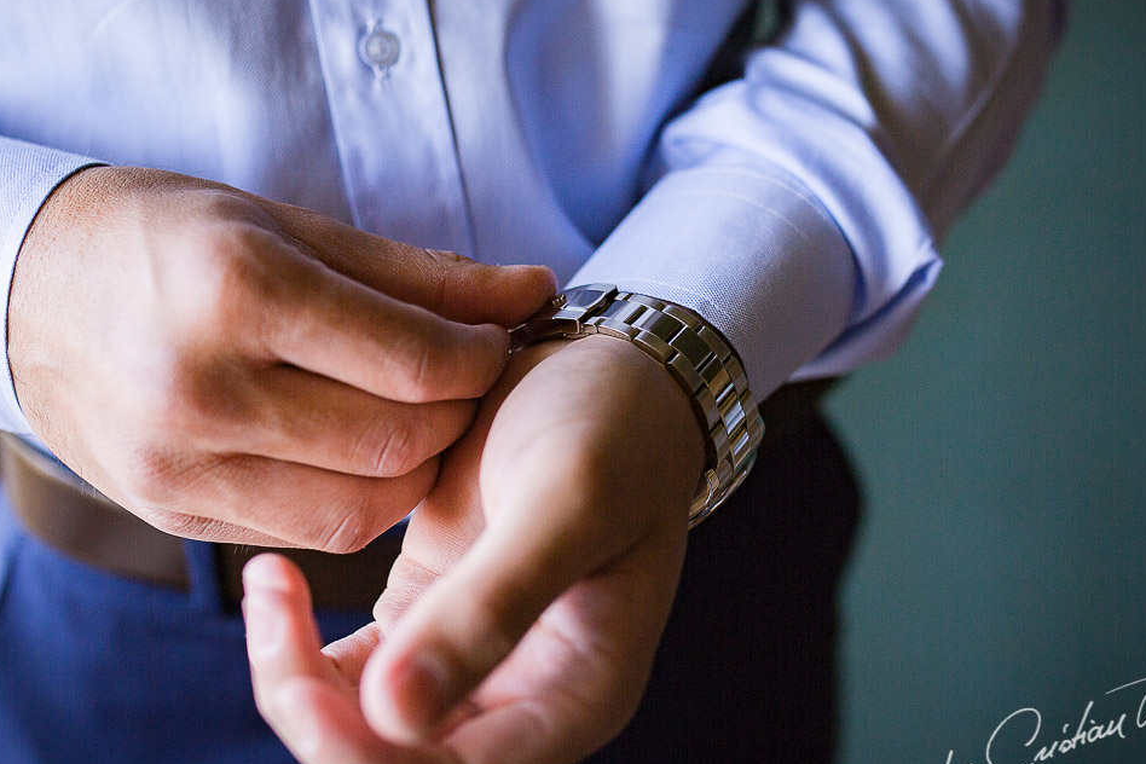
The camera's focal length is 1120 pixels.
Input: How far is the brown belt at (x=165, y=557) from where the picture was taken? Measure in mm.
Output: about 362 mm
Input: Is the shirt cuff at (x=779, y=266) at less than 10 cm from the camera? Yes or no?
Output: no
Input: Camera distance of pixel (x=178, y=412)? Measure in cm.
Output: about 23.2 cm
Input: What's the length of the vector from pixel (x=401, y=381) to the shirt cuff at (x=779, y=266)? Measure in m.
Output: about 0.126 m
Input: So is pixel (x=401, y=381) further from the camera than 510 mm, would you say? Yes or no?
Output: no
